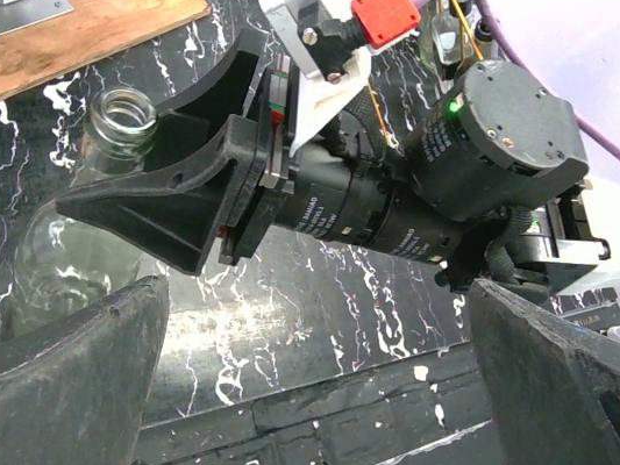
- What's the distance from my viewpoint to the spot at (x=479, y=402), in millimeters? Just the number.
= 635
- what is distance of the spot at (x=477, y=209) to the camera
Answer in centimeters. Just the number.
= 23.0
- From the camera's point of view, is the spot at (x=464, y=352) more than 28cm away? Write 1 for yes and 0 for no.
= 1
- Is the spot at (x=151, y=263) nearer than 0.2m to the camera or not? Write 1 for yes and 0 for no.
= 0
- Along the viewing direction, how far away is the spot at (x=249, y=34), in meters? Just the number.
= 0.238
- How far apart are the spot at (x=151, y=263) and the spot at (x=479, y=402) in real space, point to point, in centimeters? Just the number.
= 43.8
